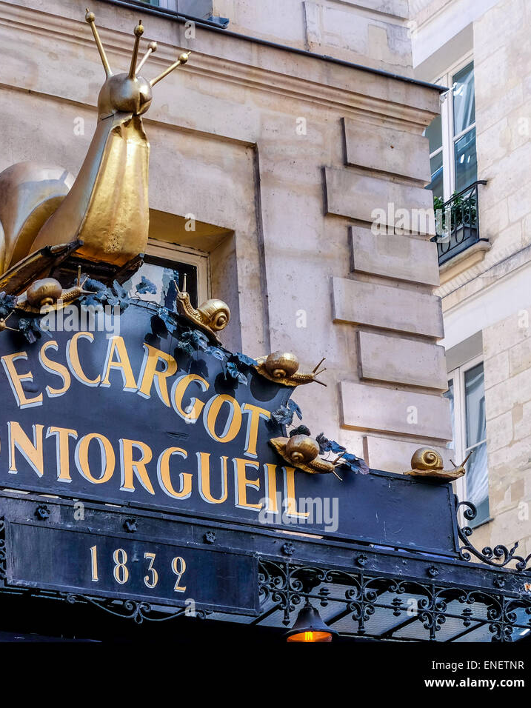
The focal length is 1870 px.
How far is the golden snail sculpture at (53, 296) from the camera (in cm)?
1002.3
